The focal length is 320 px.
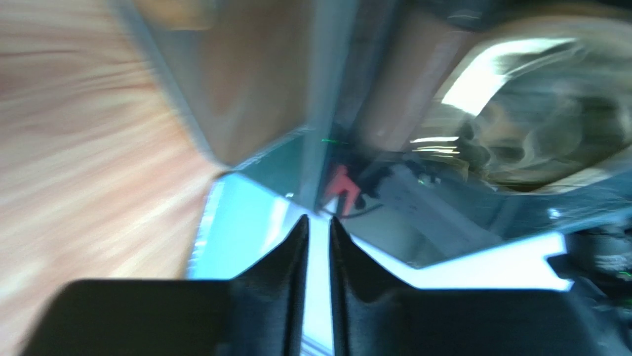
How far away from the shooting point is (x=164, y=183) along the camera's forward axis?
7.62 inches

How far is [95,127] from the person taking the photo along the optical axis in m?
0.128

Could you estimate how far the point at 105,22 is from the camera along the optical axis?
0.364 feet

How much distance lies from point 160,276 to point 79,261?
10.2 cm

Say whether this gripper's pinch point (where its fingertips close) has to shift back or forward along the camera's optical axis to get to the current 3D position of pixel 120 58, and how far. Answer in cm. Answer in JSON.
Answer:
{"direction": "back", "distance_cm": 2.6}

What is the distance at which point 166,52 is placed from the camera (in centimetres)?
14.2

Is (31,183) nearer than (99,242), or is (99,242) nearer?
(31,183)

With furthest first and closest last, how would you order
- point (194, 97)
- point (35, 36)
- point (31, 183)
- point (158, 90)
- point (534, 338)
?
point (194, 97) > point (158, 90) > point (31, 183) > point (35, 36) > point (534, 338)

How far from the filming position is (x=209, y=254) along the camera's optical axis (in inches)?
12.60

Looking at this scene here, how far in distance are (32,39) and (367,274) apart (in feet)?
0.383

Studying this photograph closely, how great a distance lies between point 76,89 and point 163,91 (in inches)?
1.75

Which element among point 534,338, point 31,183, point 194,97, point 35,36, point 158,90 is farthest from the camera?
point 194,97

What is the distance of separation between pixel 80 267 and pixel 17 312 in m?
0.028

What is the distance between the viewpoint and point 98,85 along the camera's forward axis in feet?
0.394

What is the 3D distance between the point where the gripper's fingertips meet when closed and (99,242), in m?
0.115

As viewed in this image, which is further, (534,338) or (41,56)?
(41,56)

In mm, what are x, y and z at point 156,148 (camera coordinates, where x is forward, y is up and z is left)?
(171, 18, 88)

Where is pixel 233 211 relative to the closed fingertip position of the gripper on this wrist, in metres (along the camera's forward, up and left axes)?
(0.172, -0.011, 0.086)

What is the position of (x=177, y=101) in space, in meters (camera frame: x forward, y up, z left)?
(0.168, 0.042, 0.075)

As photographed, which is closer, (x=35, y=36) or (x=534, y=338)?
(x=534, y=338)

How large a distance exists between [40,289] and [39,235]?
3.2cm

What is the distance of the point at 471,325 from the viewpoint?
0.031 meters

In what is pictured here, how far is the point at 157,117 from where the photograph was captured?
0.526 ft

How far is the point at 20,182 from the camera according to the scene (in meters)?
0.110

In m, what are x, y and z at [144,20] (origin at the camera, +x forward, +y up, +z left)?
(0.123, 0.063, 0.068)

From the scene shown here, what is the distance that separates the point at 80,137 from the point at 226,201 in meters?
0.178

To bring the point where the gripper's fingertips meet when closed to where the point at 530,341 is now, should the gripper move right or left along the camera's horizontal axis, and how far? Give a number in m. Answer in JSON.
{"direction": "right", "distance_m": 0.021}
